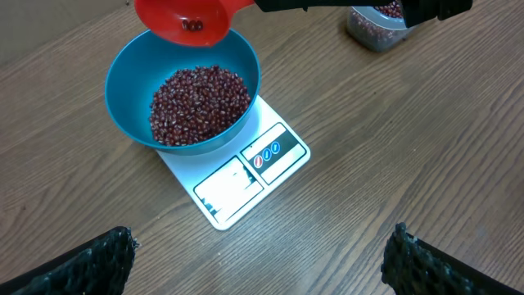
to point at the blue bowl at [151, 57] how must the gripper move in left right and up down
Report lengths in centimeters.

13.9 cm left and 2.8 cm up, roughly.

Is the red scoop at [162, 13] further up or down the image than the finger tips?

In the image, the red scoop at [162, 13] appears further up.

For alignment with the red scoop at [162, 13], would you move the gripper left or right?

Left, that's it.

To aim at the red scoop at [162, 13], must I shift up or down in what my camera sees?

Should be up.

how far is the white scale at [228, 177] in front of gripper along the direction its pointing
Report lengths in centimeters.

Looks like 20.6 cm.

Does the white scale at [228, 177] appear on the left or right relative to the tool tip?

left

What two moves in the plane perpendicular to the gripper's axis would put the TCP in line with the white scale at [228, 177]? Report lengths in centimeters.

Move the gripper 4.3 cm left and 10.3 cm down.

